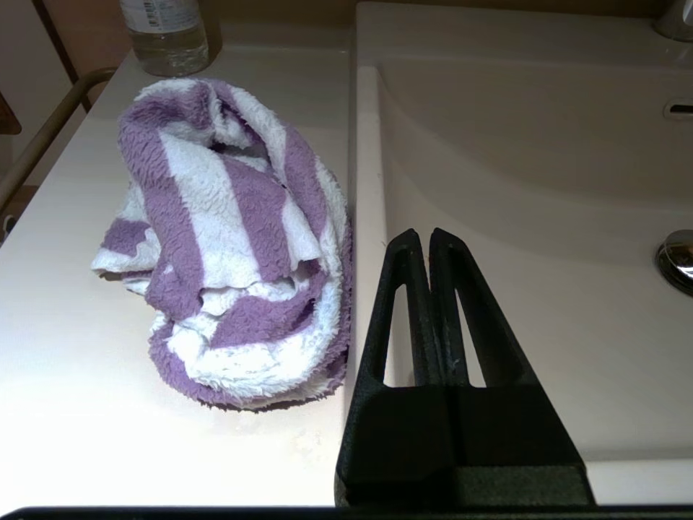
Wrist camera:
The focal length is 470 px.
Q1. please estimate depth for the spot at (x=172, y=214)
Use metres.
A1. 0.239

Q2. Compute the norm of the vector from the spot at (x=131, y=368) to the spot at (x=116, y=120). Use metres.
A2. 0.240

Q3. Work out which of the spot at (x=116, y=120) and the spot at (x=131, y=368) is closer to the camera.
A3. spot at (x=131, y=368)

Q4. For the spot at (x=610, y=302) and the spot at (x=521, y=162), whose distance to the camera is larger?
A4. spot at (x=521, y=162)

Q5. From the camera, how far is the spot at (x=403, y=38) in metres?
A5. 0.364

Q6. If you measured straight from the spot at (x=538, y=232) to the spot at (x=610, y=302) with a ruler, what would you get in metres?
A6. 0.075

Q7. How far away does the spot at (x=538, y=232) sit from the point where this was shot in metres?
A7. 0.361

